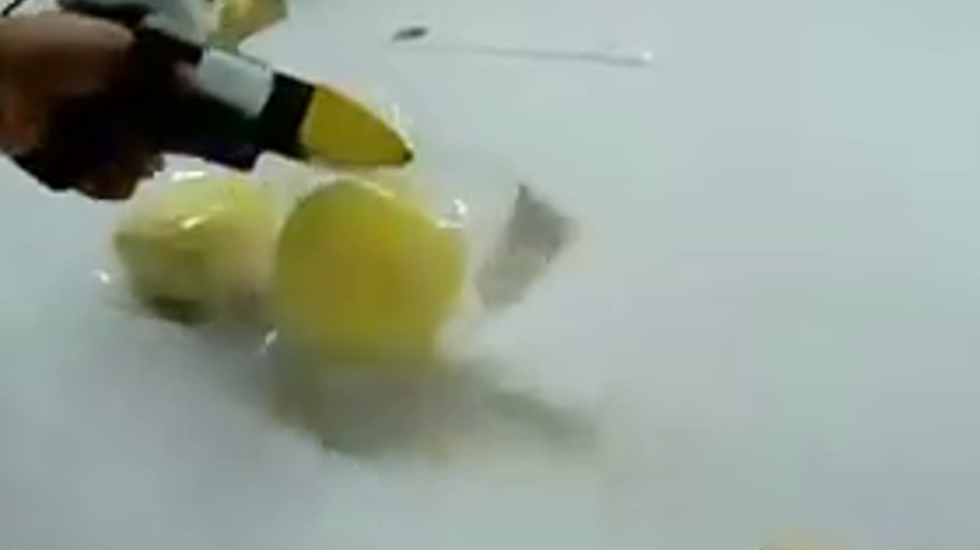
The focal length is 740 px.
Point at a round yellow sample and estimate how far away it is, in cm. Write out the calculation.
Position in the image: (365, 289)
Edge pixels: (274, 269), (463, 269)
Size in pixels = 463 - 274 = 189 px
Real size ~ 8.5 cm
Depth = focal length * real size / size in pixels = 740 * 8.5 / 189 = 33.3 cm
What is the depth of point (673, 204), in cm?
40.7
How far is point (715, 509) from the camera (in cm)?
24.4
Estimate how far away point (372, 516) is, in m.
0.28
